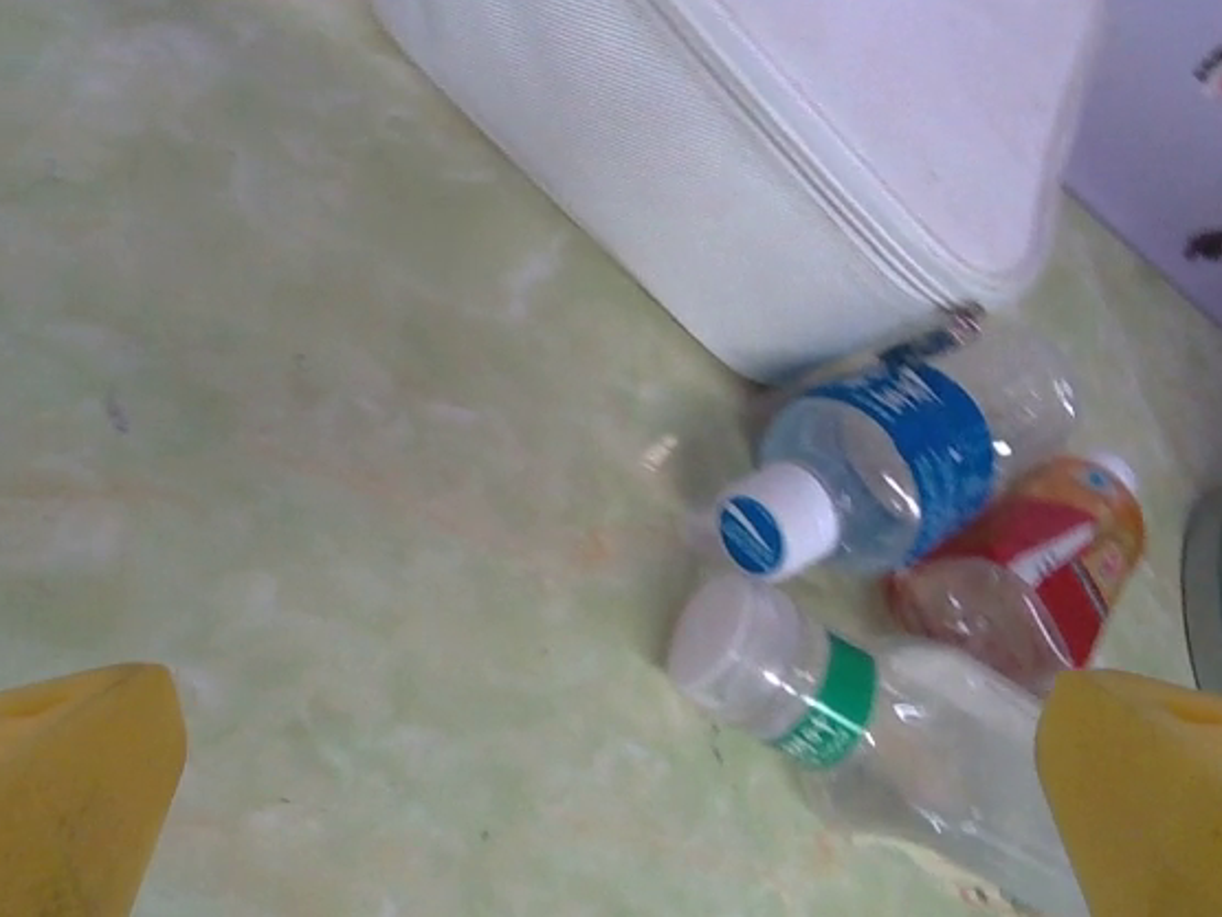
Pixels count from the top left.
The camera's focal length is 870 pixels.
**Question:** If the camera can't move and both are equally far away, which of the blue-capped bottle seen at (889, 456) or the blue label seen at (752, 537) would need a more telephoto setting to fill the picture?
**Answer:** the blue label

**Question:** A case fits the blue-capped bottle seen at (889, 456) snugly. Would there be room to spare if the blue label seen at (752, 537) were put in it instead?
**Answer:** yes

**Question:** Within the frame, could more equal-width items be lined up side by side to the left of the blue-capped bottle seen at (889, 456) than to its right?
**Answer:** yes

